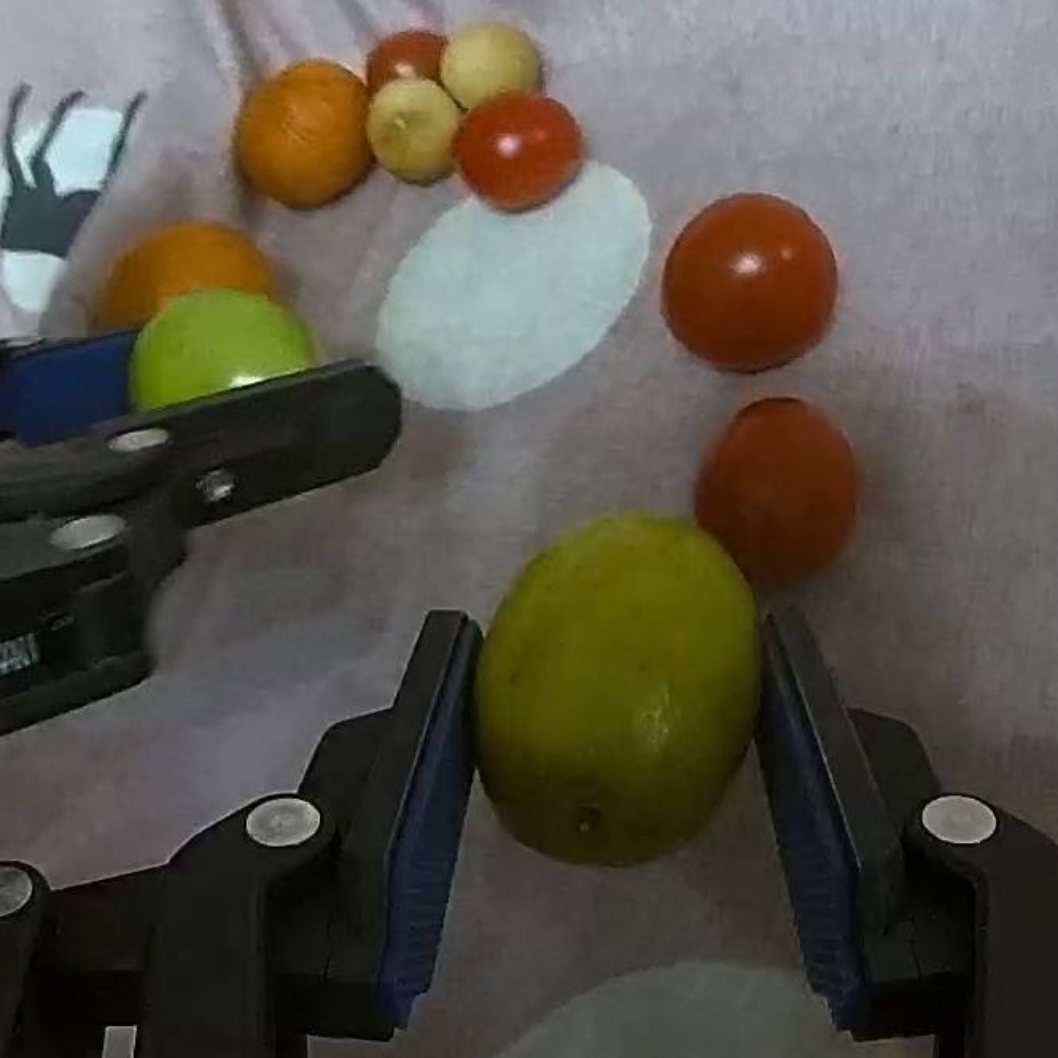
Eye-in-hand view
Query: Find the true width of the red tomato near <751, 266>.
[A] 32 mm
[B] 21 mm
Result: A
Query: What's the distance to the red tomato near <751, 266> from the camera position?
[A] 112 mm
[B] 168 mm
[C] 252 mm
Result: B
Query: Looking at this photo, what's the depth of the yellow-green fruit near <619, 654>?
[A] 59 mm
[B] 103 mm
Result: B
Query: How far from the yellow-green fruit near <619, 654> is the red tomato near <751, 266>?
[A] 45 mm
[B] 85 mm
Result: B
